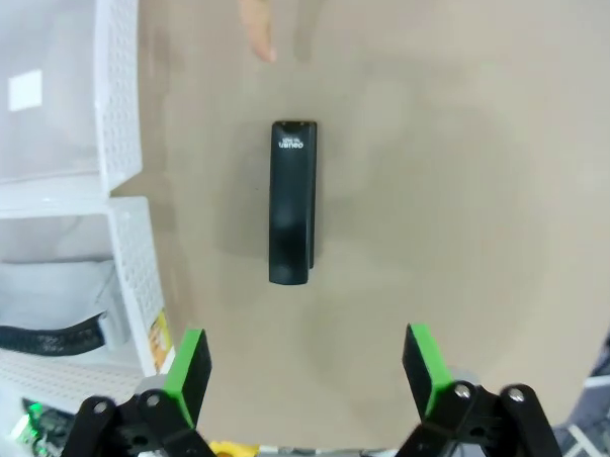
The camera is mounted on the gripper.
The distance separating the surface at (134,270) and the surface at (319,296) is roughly 6.1 inches.
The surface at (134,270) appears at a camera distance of 10.3 inches.
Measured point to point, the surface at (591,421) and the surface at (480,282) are 85.8 inches apart.
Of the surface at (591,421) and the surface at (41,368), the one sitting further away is the surface at (591,421).
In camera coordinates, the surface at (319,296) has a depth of 12.3 inches.
